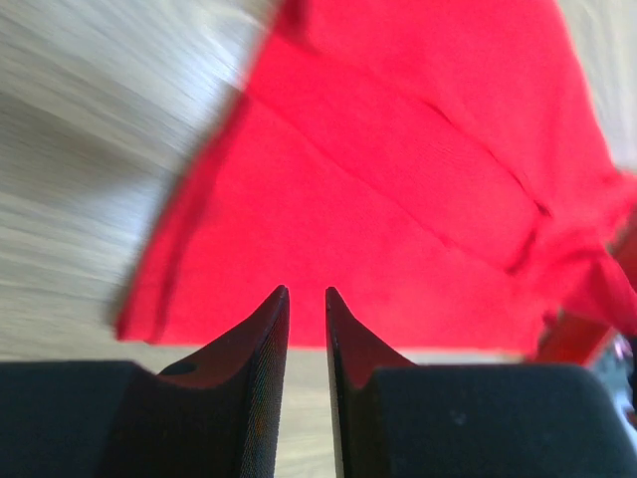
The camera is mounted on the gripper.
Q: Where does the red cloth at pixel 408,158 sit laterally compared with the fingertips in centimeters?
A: Right: 5.9 cm.
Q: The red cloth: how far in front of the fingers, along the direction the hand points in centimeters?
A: 11.0 cm.
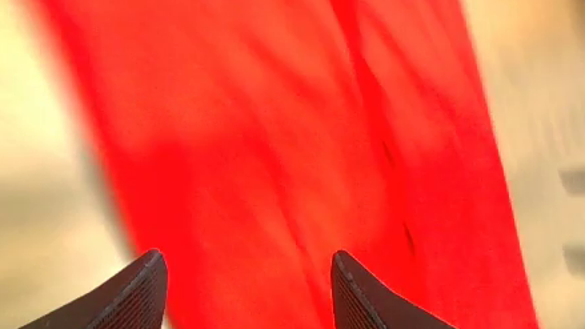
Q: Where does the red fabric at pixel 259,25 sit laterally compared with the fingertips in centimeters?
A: Right: 0.2 cm.
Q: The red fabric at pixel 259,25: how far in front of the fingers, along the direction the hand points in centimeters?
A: 15.8 cm.
